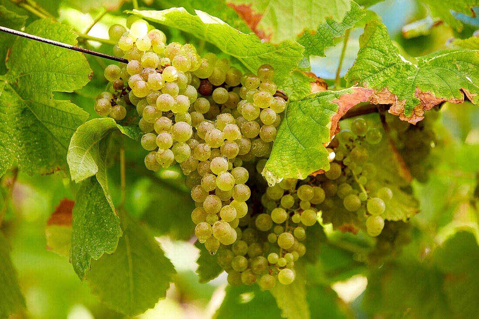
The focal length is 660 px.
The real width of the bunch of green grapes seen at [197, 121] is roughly 10 centimetres.
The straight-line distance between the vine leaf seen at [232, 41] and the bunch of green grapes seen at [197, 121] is 6 centimetres.
